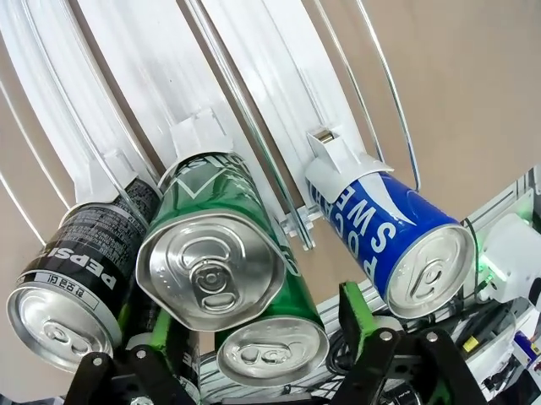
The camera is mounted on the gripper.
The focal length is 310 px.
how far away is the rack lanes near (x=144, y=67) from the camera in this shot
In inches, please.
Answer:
7in.
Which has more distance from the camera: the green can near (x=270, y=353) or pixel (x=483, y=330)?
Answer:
Pixel (x=483, y=330).
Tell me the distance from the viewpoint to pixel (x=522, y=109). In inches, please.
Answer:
10in.
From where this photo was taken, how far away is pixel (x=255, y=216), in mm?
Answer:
103mm.
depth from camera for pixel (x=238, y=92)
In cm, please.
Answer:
21cm.
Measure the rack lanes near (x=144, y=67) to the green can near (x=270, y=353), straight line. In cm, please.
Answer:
19cm.
